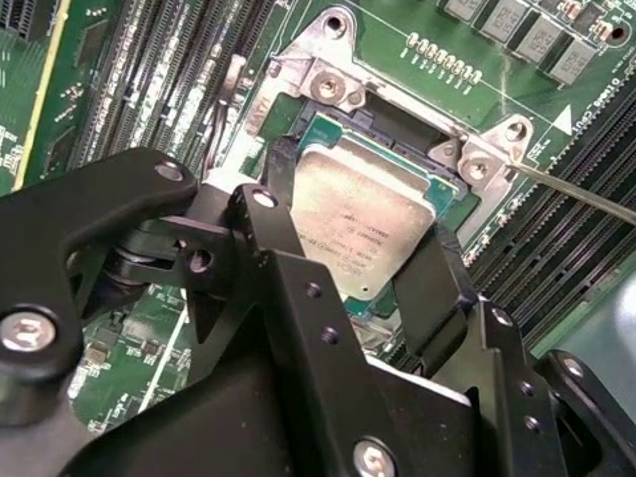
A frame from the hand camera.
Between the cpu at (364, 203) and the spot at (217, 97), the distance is 4.8 cm.
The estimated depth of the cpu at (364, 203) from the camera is 14.5 cm.
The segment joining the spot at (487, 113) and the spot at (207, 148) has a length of 7.6 cm.
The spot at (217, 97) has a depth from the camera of 13.8 cm.
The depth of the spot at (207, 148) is 14.5 cm.
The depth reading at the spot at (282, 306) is 8.2 cm.
